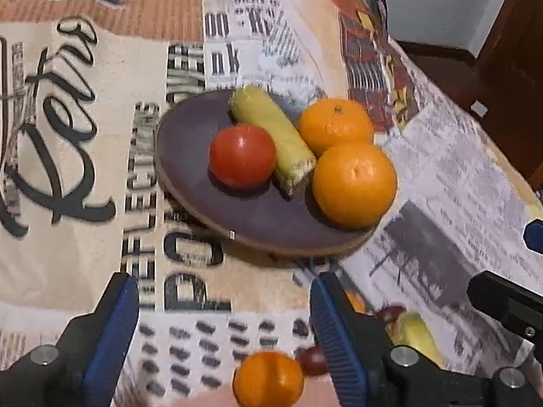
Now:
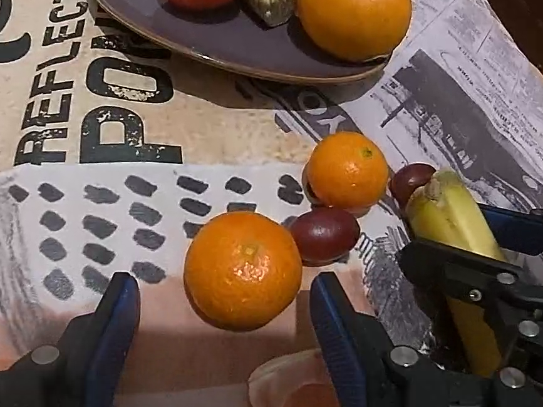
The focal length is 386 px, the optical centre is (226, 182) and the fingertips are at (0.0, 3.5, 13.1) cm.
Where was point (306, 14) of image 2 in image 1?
[318, 194]
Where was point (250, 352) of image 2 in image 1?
out of view
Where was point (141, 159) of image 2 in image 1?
[204, 310]
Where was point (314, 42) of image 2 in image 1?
[324, 212]
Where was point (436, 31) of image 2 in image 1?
[425, 177]
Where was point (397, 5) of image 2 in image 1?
[383, 190]
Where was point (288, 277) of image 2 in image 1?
[296, 387]
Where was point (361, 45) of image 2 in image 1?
[356, 218]
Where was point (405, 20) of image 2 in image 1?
[389, 198]
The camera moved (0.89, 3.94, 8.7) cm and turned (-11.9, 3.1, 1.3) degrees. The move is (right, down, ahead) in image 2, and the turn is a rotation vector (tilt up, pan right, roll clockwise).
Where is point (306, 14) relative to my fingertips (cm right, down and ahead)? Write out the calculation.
Same point in image 1: (318, 194)
Lens distortion: too large to triangulate
Depth by eye: about 18.4 cm
Right of the camera: about 4.1 cm
Down from the camera: about -8.7 cm
From the fingertips = (right, down, depth) - fingertips = (4.1, -8.7, 18.4) - (0.0, 3.5, 13.1) = (4.1, -12.2, 5.3) cm
Would closing now pinch that exact spot? no
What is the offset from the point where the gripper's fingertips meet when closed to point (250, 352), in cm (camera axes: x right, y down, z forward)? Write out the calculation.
Same point in image 1: out of view, so can't triangulate
Depth by eye: about 11.9 cm
Right of the camera: about 0.8 cm
Down from the camera: about 5.6 cm
From the fingertips = (right, down, depth) - fingertips = (0.8, 5.6, 11.9) - (0.0, 3.5, 13.1) = (0.8, 2.1, -1.2) cm
Would closing now pinch that exact spot? maybe
